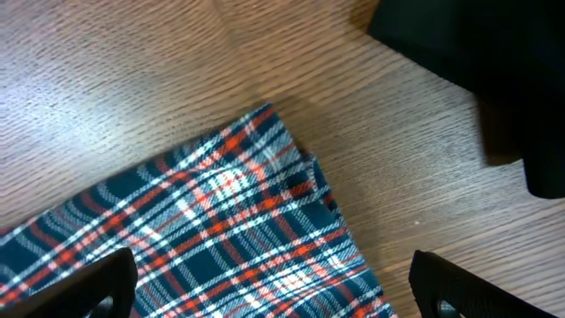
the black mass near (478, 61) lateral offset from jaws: 9.0 centimetres right
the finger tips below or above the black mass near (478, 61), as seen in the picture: below
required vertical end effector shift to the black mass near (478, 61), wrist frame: 5.8 centimetres up
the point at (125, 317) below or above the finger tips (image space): below
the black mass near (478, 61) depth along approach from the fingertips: 6.5 centimetres
